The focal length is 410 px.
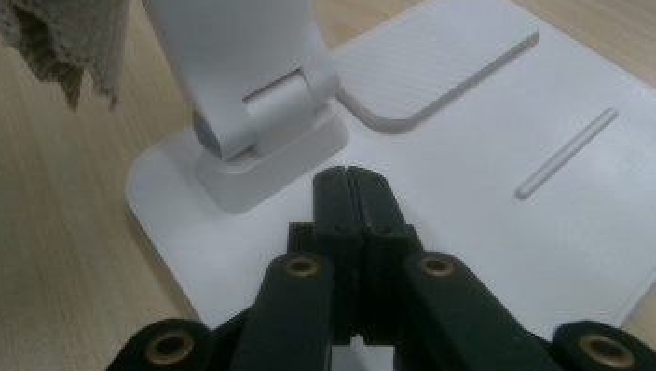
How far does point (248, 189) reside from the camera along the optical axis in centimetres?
11.2

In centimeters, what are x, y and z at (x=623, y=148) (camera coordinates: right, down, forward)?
(9.6, -1.2, 13.6)

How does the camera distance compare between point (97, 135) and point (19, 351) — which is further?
point (97, 135)

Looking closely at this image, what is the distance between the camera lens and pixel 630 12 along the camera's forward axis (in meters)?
0.204

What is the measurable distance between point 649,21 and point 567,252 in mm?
157

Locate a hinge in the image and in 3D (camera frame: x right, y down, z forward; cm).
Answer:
(263, 120), at (-1.6, -1.6, 10.1)

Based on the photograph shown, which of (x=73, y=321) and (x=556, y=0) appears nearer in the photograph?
(x=73, y=321)

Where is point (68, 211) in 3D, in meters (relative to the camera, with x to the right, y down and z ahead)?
(-0.087, 0.009, 0.131)

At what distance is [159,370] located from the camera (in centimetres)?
4.8

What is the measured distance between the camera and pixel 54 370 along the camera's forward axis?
10.6cm

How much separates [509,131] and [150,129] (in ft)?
0.422

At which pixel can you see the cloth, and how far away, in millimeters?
(54, 17), 79 millimeters

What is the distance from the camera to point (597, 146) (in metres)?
0.135

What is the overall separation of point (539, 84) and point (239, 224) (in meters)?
0.116

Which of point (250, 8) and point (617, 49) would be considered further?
point (617, 49)

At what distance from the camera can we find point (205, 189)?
0.118m

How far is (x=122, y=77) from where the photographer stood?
16.5cm

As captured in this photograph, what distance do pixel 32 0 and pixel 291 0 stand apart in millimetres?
53

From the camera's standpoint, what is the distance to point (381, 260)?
74 mm
